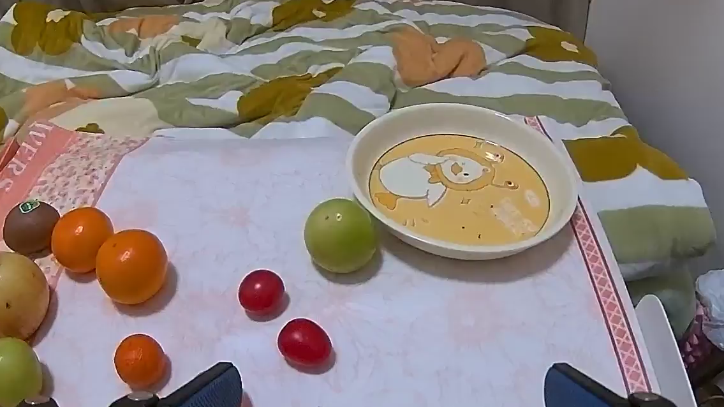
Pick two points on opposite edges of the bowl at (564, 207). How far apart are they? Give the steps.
True size ≈ 19.7 cm
Opposite edges: (348, 168), (578, 196)
Apparent size = √((578 − 348)² + (196 − 168)²) = 232 px
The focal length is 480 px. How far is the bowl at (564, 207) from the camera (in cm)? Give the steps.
Distance = focal length × true size / apparent size = 480 × 19.7 / 232 = 40.8 cm
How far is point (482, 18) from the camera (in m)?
1.178
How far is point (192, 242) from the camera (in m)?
0.379
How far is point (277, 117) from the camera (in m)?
0.814
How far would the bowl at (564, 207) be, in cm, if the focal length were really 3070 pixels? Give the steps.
Distance = focal length × true size / apparent size = 3070 × 19.7 / 232 = 260.7 cm
